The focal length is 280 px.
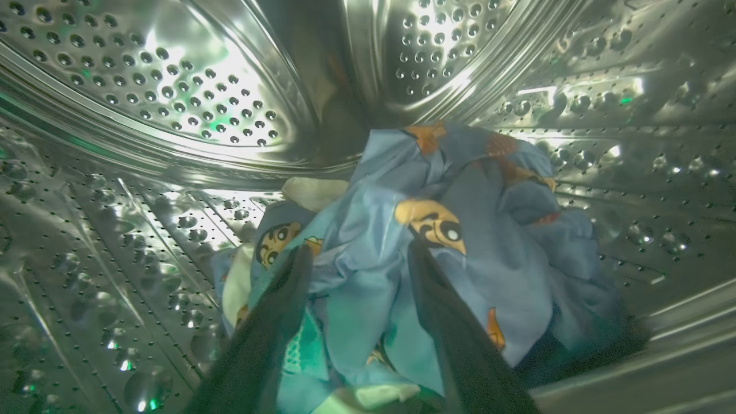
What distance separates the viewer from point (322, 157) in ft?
1.083

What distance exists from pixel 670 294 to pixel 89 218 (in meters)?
0.411

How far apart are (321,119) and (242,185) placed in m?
0.114

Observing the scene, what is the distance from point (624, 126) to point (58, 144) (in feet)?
1.468

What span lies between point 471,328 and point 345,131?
28.0 centimetres

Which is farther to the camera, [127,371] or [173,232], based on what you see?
[173,232]

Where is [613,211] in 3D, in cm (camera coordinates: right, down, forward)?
(16.9, 0.8, 18.8)

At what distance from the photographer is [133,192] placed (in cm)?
25.7

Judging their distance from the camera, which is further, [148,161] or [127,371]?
[148,161]

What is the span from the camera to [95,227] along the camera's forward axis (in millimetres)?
224

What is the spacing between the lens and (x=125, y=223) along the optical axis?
240mm

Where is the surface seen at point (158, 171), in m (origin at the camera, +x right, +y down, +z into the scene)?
(-0.207, -0.029, 0.275)

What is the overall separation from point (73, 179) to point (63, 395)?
0.167 meters

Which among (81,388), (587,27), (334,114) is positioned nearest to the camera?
(81,388)

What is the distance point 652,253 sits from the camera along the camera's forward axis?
0.164m

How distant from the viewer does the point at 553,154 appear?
227 millimetres

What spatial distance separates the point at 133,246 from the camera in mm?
235

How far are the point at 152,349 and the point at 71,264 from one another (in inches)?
3.50

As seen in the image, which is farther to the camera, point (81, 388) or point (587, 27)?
point (587, 27)

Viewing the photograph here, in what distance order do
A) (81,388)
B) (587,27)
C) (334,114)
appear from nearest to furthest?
(81,388)
(587,27)
(334,114)

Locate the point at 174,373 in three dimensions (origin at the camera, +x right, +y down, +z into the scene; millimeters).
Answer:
(-139, 125, 197)

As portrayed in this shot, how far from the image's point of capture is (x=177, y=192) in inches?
10.95

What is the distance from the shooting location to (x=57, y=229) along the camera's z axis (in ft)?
0.673
